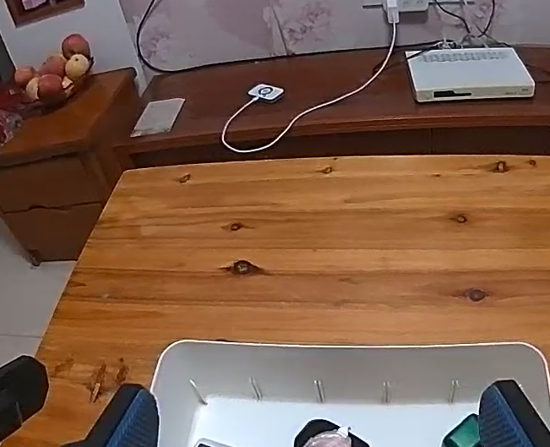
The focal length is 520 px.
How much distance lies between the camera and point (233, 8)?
58.78 inches

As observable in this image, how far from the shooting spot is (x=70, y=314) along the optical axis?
1.913ft

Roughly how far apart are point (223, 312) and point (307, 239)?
0.131 m

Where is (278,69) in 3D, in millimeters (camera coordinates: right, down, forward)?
(5, -465, 1534)

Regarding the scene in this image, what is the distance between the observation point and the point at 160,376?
1.332 feet

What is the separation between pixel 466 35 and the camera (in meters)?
1.441

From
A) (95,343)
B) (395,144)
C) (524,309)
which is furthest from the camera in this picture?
(395,144)

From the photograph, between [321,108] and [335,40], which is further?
[335,40]

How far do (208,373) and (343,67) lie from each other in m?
1.215

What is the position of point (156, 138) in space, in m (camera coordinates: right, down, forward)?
(-0.324, -0.233, 1.387)

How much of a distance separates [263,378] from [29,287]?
142.5 cm

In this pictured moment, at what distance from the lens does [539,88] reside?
1.244 meters

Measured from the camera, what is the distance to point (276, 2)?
1.461 m

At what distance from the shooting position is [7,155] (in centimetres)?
131.3

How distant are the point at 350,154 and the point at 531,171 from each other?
74.3cm

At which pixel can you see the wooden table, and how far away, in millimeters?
(347, 245), 581 millimeters

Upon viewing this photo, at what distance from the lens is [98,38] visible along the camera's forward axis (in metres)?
1.492

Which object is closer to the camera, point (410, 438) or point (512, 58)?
point (410, 438)
